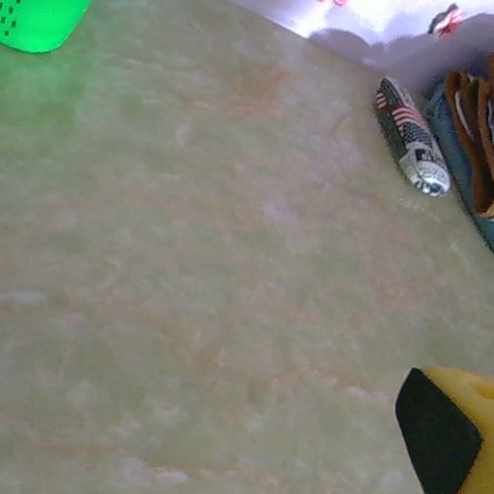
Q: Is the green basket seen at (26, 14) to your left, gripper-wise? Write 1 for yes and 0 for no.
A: 1
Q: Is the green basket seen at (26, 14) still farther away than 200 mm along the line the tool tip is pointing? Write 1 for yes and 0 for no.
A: 1
